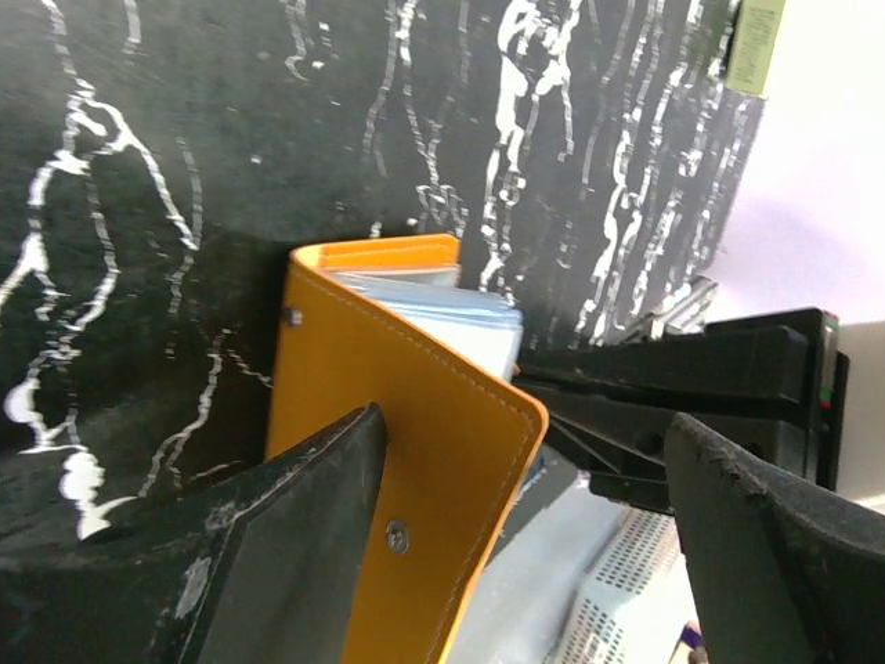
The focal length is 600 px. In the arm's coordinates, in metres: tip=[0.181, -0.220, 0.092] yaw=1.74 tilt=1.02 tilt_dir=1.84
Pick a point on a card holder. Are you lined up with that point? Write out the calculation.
Card holder: at (357, 360)
Spot straight below the gripper: (297, 298)
Offset right in the image ≈ -0.013 m (measured in the arm's xy plane; from this camera angle, the point appears right of the landing spot)
Offset up in the image ≈ 0.006 m (measured in the arm's xy plane; from this camera angle, the point appears below the landing spot)
Image right, in the arm's axes = (cos(yaw), sin(yaw)) = (cos(1.74), sin(1.74)) = (-0.168, 0.986)
Image up, in the arm's axes = (-sin(yaw), cos(yaw)) = (-0.986, -0.168)
Move = offset right * image right + offset up * image up = -0.013 * (-0.168, 0.986) + 0.006 * (-0.986, -0.168) = (-0.004, -0.014) m
Target = tip + move = (0.181, -0.220) + (-0.004, -0.014) = (0.177, -0.234) m
Length of the move = sqrt((-0.004)^2 + (-0.014)^2) = 0.015 m
Lined up (within 0.02 m)? 0.015 < 0.02, so yes
